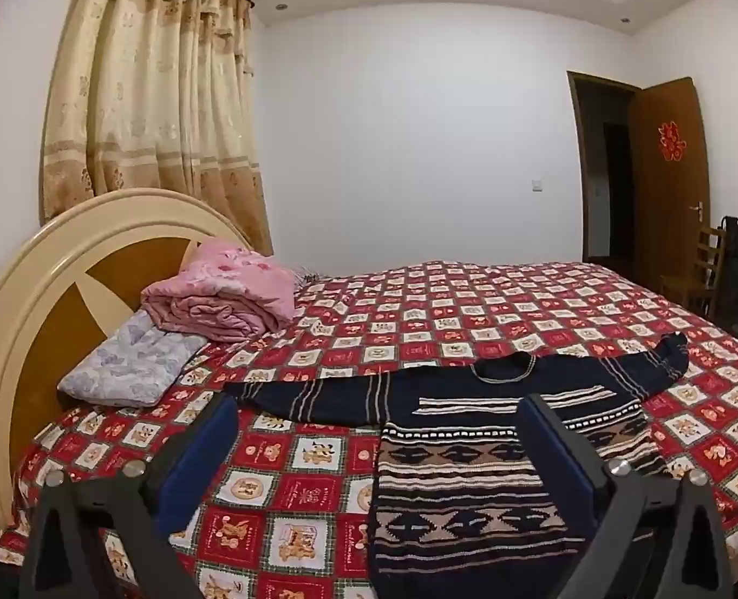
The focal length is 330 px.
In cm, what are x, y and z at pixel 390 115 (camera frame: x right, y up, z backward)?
(15.2, 134.0, -214.1)

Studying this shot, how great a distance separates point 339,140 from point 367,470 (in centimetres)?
225.1

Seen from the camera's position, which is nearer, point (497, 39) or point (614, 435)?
point (614, 435)

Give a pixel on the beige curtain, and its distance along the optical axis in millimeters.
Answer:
(157, 95), 957 millimeters

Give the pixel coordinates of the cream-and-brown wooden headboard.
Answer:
(59,279)

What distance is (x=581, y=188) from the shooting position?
219.6 centimetres

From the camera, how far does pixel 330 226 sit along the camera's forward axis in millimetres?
2353

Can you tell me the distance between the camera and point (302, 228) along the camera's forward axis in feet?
7.698

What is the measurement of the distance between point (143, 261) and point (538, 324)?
4.245 feet

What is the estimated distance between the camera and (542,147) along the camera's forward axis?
84.41 inches

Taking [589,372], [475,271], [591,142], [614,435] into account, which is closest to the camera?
[614,435]

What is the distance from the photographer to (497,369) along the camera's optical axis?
2.210 feet

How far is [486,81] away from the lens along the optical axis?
2021 millimetres

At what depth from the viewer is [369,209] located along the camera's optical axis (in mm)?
2325

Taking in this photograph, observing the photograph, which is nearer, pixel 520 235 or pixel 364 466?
pixel 364 466

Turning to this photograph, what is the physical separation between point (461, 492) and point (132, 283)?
1.092 meters

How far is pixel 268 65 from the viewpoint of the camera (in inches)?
80.06

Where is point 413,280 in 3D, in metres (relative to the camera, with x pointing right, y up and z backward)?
(0.206, 0.090, -1.510)

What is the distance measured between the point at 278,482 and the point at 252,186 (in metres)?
1.718
